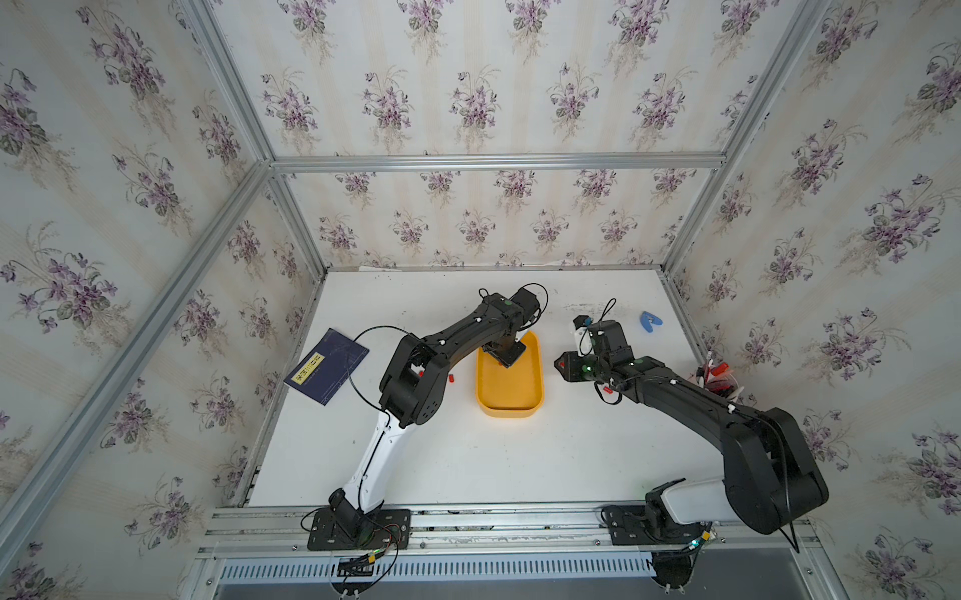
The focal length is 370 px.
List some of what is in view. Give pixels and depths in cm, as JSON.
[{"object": "aluminium rail frame front", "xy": [560, 552], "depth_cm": 72.7}, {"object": "dark blue booklet", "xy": [320, 375], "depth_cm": 95.9}, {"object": "blue plastic clip", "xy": [645, 317], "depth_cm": 108.5}, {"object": "pink pen holder cup", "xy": [721, 380], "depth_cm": 86.1}]
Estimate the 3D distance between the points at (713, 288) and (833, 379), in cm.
39.1
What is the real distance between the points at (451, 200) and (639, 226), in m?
0.598
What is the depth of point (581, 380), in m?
0.808
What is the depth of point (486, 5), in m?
0.744
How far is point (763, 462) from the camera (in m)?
0.432
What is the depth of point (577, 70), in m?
0.836
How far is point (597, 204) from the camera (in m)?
1.104
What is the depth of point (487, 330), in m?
0.670
